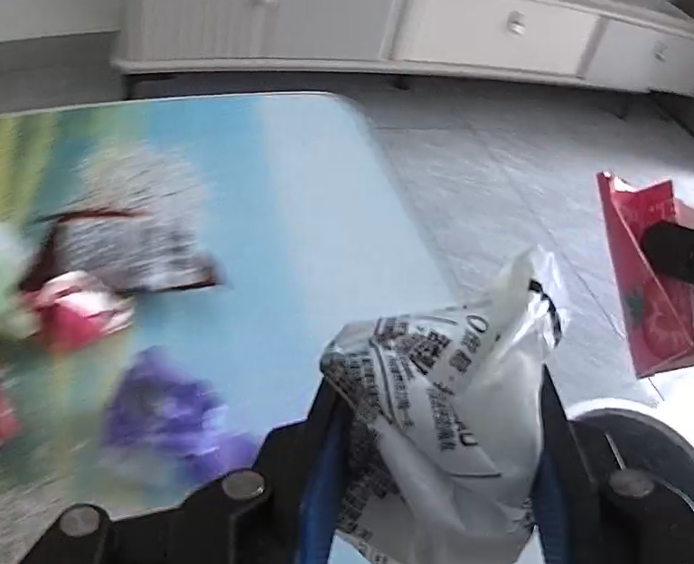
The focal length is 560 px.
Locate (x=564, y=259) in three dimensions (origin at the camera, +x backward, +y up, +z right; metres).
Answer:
(-1.109, 0.043, 0.457)

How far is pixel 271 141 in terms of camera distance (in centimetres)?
41.8

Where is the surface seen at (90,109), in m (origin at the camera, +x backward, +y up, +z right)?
(-0.413, 0.136, -0.218)

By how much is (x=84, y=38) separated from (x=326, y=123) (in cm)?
120.9

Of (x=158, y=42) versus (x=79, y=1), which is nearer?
(x=158, y=42)

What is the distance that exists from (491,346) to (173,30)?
119.0 cm

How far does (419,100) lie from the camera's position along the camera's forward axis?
145.3 cm

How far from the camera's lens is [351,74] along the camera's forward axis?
1.485m

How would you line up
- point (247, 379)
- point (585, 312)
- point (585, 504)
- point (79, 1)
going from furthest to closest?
point (79, 1) → point (585, 312) → point (247, 379) → point (585, 504)

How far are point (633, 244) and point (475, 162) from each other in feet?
3.875

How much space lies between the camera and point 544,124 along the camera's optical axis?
4.923ft

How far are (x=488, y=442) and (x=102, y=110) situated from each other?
0.428 m

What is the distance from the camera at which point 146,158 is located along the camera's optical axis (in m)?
0.383

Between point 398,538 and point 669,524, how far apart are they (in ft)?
0.177

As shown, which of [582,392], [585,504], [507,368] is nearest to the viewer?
[585,504]

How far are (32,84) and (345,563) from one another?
1440 millimetres

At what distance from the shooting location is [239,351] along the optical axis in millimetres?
294

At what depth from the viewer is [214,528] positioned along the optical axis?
7.3cm

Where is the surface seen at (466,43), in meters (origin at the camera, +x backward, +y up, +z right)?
(-1.302, 0.608, 0.294)

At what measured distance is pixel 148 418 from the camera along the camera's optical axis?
9.15 inches

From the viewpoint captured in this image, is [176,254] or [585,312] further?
[585,312]

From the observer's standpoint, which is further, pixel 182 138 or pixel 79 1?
pixel 79 1

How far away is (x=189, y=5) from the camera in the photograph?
1.042 m
